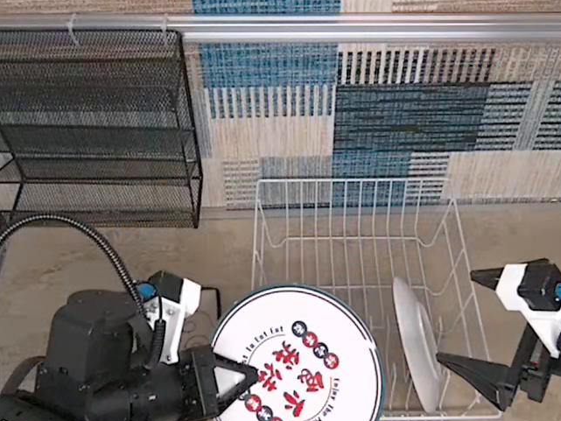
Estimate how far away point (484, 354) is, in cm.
59.9
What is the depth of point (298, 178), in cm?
121.5
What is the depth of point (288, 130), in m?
1.138
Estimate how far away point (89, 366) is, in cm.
51.6
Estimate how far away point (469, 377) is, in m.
0.640
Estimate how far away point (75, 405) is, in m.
0.518
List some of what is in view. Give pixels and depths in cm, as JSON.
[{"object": "black mesh shelf rack", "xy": [64, 129], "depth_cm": 111.7}]
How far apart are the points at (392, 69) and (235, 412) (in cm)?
64.2
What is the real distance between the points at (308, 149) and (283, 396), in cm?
58.4
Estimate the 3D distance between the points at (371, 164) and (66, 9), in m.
0.557
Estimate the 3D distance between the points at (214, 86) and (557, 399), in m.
0.715
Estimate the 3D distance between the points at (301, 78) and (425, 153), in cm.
27.4
